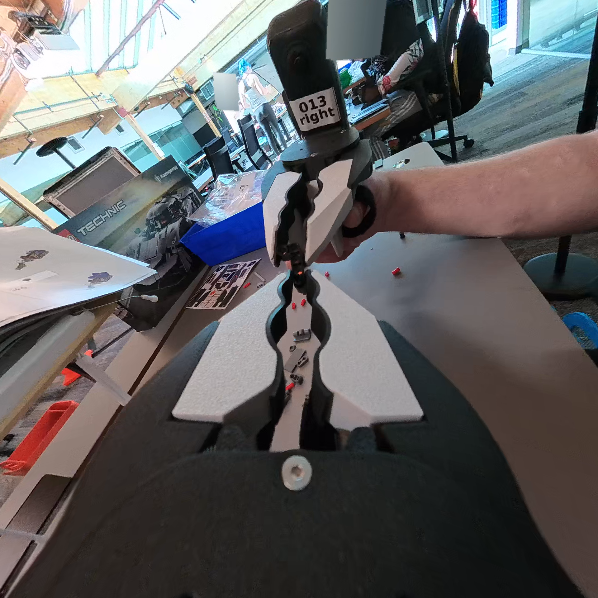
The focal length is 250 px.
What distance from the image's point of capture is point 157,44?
15.817ft

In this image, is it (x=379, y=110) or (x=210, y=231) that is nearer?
(x=210, y=231)

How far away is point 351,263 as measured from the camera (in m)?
0.397

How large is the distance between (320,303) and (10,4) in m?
5.763

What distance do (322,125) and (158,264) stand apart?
53.9 cm

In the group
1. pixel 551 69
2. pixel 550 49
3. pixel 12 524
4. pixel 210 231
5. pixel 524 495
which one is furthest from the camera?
pixel 550 49

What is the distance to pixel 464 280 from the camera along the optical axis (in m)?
0.275

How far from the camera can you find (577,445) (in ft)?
0.509

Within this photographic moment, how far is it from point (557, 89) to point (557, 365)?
10.258 feet

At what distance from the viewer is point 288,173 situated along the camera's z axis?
216 millimetres

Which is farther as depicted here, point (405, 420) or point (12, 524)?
point (12, 524)

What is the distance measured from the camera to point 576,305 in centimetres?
89.4

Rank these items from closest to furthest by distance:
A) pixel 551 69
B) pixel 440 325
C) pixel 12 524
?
pixel 440 325
pixel 12 524
pixel 551 69

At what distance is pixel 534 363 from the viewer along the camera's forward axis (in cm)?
19.4

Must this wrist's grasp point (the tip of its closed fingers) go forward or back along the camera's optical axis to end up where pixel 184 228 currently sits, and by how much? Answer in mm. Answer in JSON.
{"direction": "forward", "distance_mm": 533}

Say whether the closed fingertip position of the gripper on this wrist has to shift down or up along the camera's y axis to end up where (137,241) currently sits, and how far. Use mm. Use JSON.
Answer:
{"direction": "up", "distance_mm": 119}

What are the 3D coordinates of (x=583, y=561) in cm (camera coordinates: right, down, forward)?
(14.4, 13.3, 12.7)

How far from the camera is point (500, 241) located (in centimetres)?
28.7

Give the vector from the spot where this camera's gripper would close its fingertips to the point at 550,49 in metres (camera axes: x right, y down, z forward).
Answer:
(2.638, -2.603, 2.484)

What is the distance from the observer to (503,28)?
124.07 inches

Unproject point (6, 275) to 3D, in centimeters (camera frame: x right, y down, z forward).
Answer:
(-33.3, -2.7, 28.5)

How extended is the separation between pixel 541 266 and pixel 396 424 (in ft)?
4.435

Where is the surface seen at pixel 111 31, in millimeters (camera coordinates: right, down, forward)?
(-3092, -4403, 4127)

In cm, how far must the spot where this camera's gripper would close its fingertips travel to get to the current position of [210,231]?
51.0

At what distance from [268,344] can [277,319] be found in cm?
1.8

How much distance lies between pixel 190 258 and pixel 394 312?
1.932 ft
